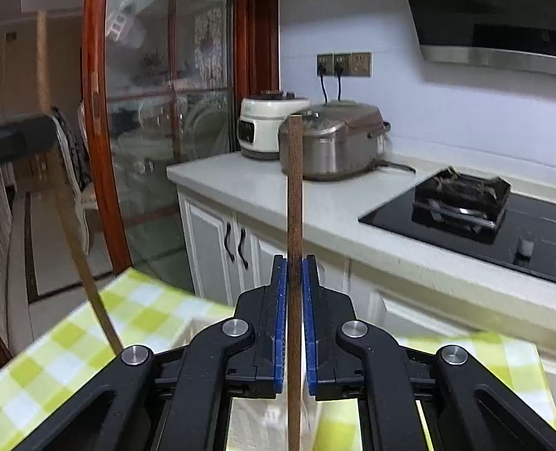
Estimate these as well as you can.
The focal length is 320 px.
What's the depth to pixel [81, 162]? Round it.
About 209 cm

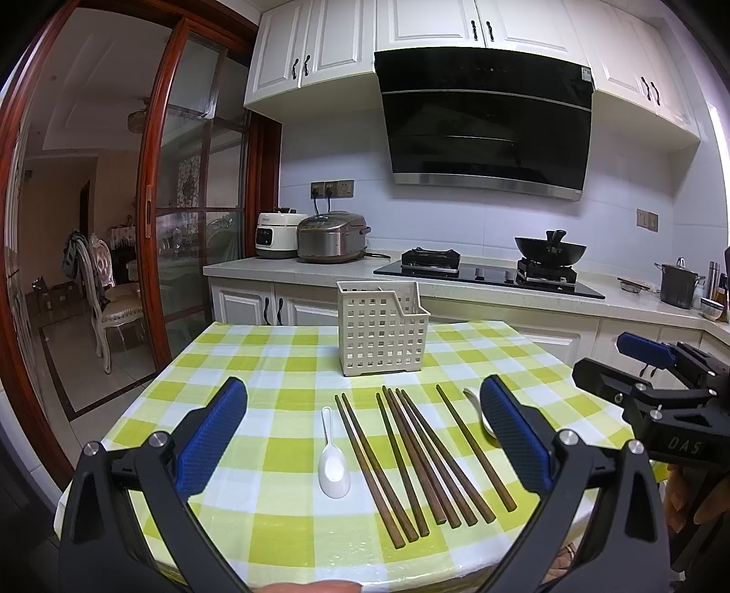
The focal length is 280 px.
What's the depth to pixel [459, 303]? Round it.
About 79 cm

